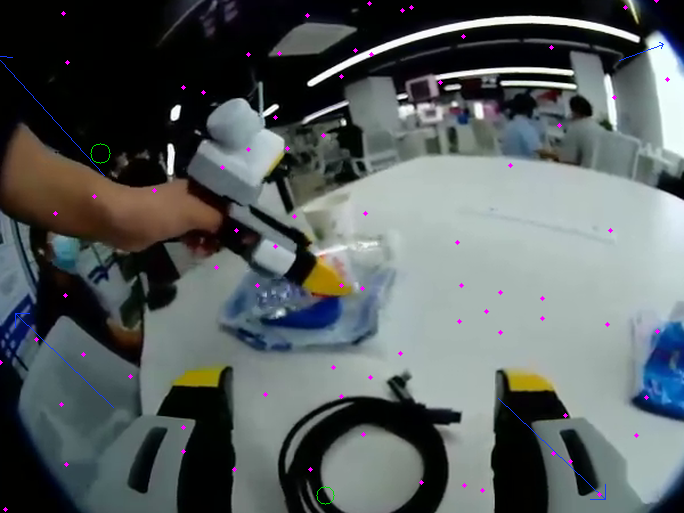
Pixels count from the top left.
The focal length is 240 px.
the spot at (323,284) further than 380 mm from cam No.
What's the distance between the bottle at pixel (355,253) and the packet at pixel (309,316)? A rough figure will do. About 82 mm.
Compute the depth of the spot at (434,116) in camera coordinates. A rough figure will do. About 2830 mm.
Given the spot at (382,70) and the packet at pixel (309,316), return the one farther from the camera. The spot at (382,70).
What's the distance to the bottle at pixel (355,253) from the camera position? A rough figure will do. About 259 mm.
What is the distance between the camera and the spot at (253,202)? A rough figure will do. About 229 mm.
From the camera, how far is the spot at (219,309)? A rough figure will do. About 323 mm.
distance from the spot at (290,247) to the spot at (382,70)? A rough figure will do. About 6224 mm.
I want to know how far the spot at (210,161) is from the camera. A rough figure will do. About 152 mm.
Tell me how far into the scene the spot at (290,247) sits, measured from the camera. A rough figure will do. About 194 mm.
